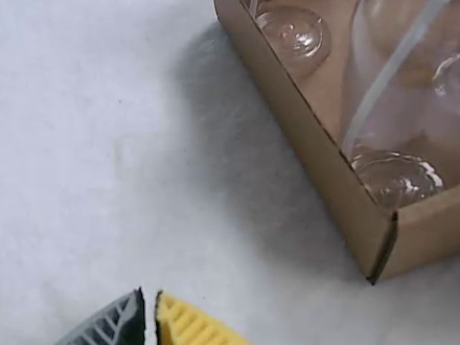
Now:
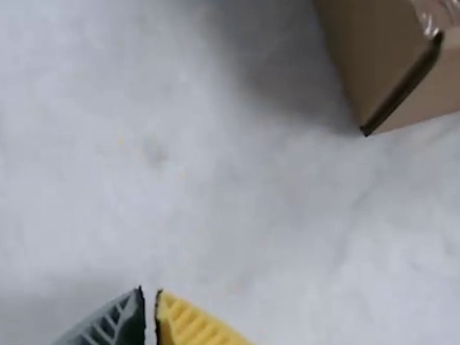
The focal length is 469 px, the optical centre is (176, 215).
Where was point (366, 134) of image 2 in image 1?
[372, 283]
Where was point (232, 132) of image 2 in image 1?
[257, 291]
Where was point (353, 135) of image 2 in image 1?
[363, 284]
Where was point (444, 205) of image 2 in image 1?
[458, 339]
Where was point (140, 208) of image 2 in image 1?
out of view
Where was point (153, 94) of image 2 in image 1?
[188, 266]
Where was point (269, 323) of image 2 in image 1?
out of view
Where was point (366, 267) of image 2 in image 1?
out of view
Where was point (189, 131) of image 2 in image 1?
[221, 293]
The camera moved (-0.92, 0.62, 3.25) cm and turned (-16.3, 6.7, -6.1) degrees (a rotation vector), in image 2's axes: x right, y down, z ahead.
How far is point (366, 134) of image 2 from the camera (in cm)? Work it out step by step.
Match in image 1: (372, 283)
Lens distortion: small
Corrected for the turn = (372, 283) rotated by (16.3, -6.7, 6.1) degrees = (308, 166)
Disparity in x = 308 - 366 = -58 px
Pixels from centre = 308 - 176 = 132 px
Depth = (focal length × move right - pixels from centre × move ahead) / disparity = (469 × (-0.92) - 132 × 3.25) / (-58) = (-431.48 - 429) / (-58) = -860.48 / (-58) = 14.8 cm
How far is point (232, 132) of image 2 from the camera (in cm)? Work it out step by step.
Match in image 1: (257, 291)
Lens distortion: small
Corrected for the turn = (257, 291) rotated by (16.3, -6.7, 6.1) degrees = (199, 162)
Disparity in x = 199 - 232 = -33 px
Pixels from centre = 199 - 176 = 23 px
Depth = (focal length × move right - pixels from centre × move ahead) / disparity = (469 × (-0.92) - 23 × 3.25) / (-33) = (-431.48 - 74.75) / (-33) = -506.23 / (-33) = 15.3 cm
